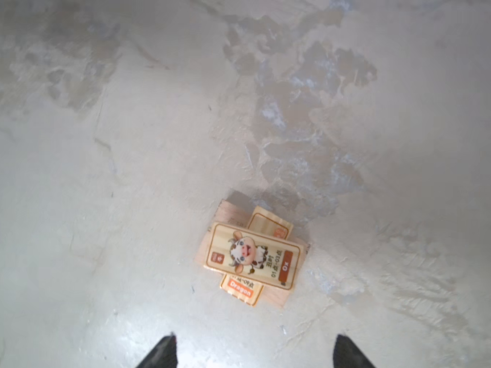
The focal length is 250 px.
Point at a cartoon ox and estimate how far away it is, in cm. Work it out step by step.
Location: (246, 253)
Opposite edges: (230, 248), (263, 266)
Apparent span = √((263 - 230)² + (266 - 248)²) = 38 px
True span ≈ 2.4 cm
Depth = focal length × true span / apparent span = 250 × 2.4 / 38 = 15.8 cm
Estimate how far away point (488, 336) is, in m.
0.189
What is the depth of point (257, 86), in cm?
20.3
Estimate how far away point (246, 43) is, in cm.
20.5
